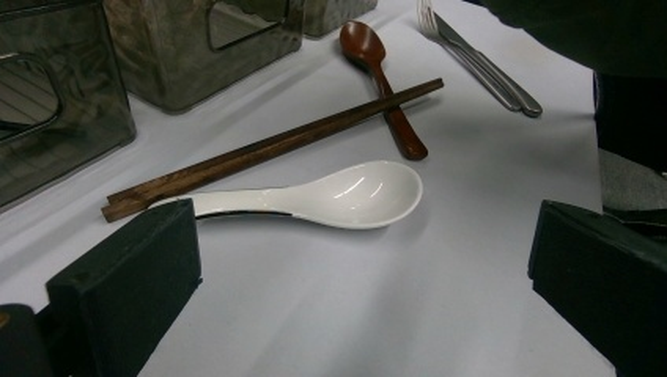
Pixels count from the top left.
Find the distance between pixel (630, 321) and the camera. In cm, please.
around 6.2 cm

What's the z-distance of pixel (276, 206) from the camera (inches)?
around 6.5 in

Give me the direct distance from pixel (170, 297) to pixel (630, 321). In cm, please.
around 9.2 cm

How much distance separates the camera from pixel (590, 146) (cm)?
around 27.6 cm

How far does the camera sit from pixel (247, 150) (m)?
around 0.193 m

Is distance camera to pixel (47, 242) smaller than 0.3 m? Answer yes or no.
yes

